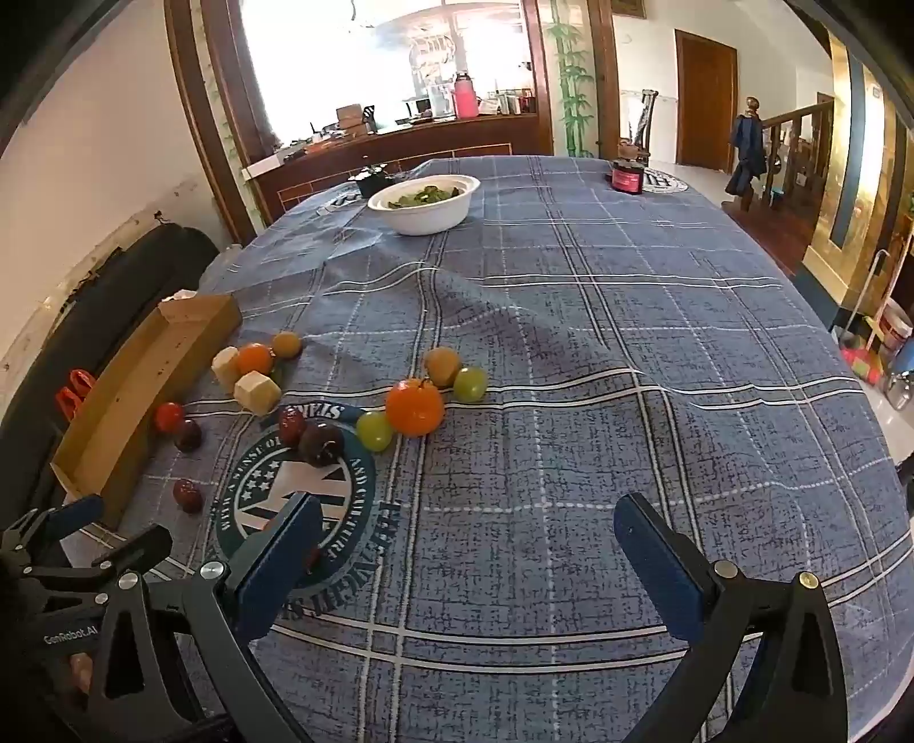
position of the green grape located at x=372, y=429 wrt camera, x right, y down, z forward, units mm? -58, 22, 212
